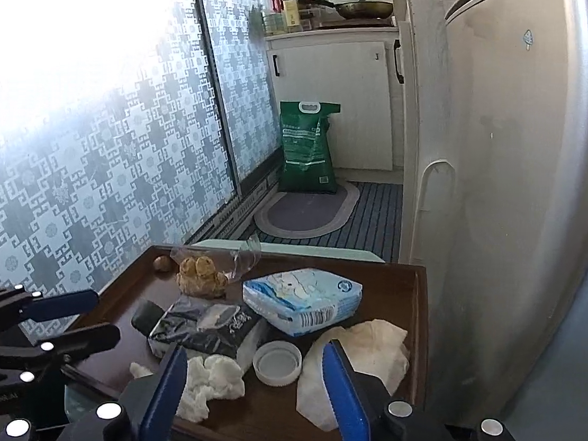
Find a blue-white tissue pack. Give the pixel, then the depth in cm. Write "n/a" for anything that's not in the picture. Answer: (302, 300), 20 cm
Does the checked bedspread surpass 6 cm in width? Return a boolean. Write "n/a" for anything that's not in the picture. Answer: n/a
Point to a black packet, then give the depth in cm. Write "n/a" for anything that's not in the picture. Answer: (201, 323), 21 cm
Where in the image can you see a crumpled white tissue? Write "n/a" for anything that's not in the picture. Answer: (211, 379)
